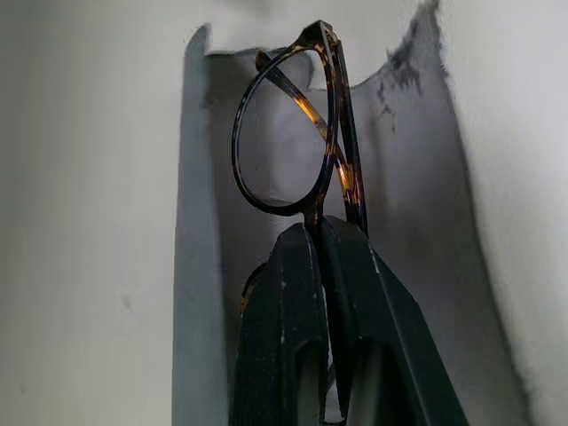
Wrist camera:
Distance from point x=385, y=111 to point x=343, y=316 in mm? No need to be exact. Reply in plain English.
They're about 116 millimetres apart.
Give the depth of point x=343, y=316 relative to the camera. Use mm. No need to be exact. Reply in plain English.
63 millimetres, roughly.
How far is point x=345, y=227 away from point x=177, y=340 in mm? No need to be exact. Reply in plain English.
Roughly 76 millimetres in a straight line.
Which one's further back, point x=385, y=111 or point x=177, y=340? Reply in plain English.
My answer is point x=385, y=111.
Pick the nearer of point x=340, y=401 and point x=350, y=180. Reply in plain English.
Point x=340, y=401, it seems.
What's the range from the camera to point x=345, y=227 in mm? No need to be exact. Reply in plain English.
About 85 millimetres from the camera.
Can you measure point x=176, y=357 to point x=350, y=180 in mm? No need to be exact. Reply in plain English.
Looks like 84 millimetres.
